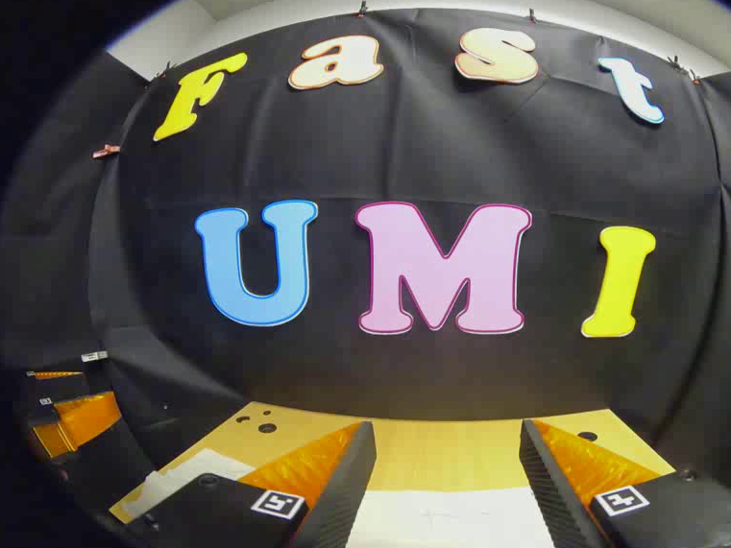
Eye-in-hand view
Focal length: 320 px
Identify the one closer to the camera: the surface at 504,82 or the surface at 313,76.
[A] the surface at 313,76
[B] the surface at 504,82
Answer: B
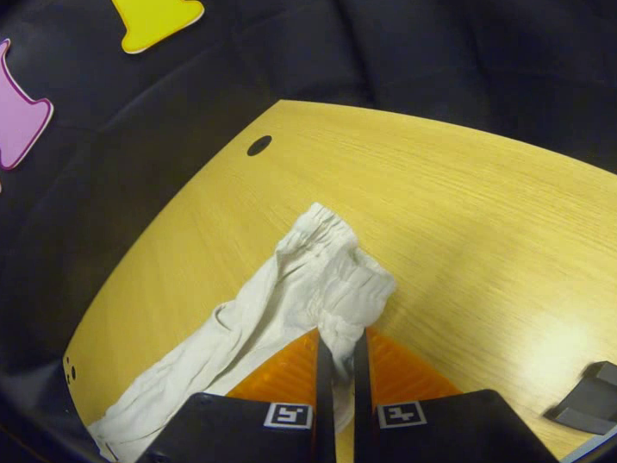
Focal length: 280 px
Identify the one closer to the camera: the surface at 470,370 or the surface at 294,349.
[A] the surface at 470,370
[B] the surface at 294,349
Answer: B
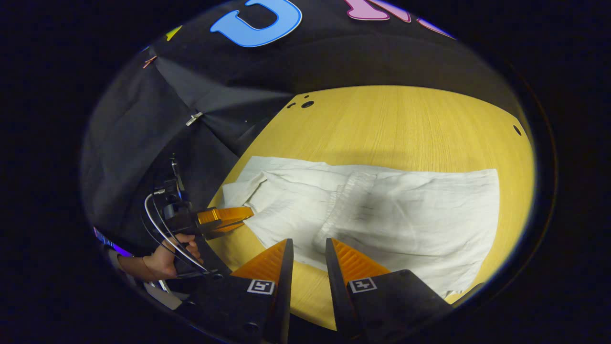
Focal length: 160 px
Identify the one closer to the camera: the surface at 338,73 or the surface at 321,231.
[A] the surface at 338,73
[B] the surface at 321,231
Answer: B
